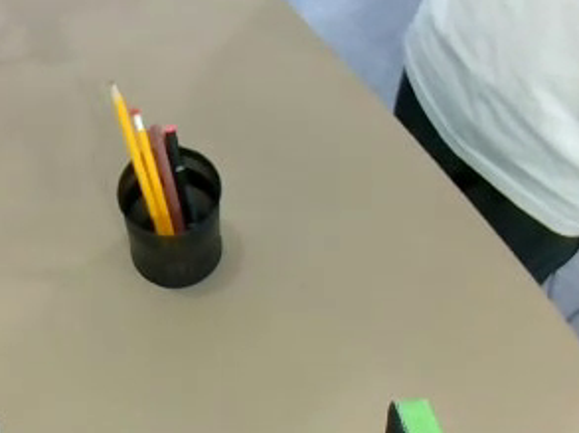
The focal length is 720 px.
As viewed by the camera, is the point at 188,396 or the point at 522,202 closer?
the point at 188,396

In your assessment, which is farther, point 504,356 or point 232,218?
point 232,218

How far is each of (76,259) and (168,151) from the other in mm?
143

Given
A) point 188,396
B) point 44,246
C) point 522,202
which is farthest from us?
point 522,202

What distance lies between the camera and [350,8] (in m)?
2.12

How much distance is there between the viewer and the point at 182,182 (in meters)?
0.60

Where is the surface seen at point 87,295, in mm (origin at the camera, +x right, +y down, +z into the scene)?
(-174, 69, 605)

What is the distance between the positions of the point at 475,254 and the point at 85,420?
375 millimetres

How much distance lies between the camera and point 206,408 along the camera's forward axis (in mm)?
564

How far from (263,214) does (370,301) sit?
0.13 metres

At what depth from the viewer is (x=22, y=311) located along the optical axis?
59.3 cm

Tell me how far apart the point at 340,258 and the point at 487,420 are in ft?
0.63

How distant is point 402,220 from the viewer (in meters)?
0.66

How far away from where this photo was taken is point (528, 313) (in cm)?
62.6

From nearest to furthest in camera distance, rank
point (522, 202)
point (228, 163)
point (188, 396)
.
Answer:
point (188, 396)
point (228, 163)
point (522, 202)

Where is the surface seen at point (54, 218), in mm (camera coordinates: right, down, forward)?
(-217, 2, 640)

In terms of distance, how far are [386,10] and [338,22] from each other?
0.534 ft

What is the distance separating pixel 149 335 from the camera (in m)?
0.59

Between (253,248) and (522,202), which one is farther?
(522,202)

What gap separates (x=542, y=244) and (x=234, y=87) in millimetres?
414

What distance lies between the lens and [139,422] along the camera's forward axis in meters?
0.56

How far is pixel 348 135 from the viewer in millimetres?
708

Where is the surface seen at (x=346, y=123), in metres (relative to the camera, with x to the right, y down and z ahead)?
(0.058, -0.092, 0.715)
